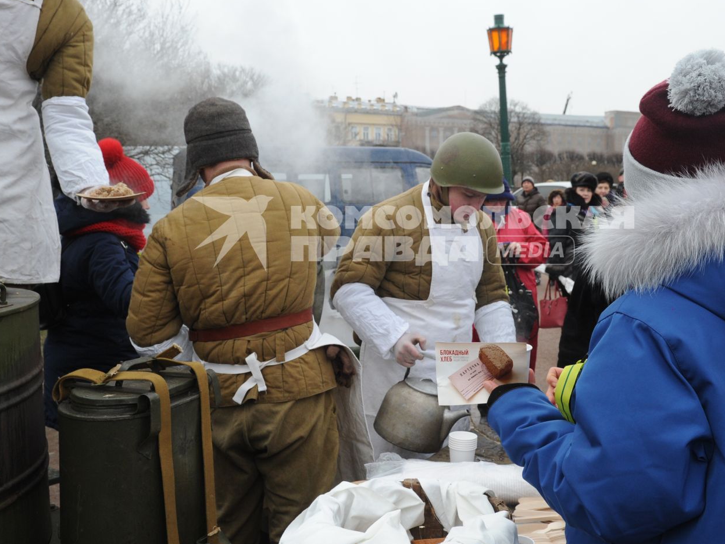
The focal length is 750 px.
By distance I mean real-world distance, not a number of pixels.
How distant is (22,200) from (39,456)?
95 cm

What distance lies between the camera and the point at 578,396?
152 cm

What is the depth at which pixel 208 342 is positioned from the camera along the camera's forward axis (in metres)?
2.97

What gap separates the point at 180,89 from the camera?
1732cm

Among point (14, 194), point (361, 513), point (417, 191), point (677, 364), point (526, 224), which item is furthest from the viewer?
point (526, 224)

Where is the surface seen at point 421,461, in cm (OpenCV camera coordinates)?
(24, 76, 305)

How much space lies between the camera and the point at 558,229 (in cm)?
987

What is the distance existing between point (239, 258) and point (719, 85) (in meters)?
1.83

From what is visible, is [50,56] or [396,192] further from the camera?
[396,192]

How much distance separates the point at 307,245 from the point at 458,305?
111cm

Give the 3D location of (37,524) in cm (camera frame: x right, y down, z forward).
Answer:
(-93, 72, 226)

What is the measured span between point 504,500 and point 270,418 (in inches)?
37.9

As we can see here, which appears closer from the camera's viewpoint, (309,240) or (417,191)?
(309,240)

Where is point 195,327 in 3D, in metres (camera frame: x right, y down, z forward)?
(-0.65, 0.21, 2.97)

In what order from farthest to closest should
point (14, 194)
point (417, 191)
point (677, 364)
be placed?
point (417, 191) → point (14, 194) → point (677, 364)

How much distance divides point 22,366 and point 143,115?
52.5 feet

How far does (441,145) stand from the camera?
406cm

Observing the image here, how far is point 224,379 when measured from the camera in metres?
2.94

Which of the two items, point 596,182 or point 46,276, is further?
point 596,182

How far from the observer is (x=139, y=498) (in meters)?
2.16

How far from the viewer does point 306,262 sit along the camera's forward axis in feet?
10.0

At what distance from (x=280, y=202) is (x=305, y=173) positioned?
8180 mm

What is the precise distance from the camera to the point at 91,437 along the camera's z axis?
210 centimetres
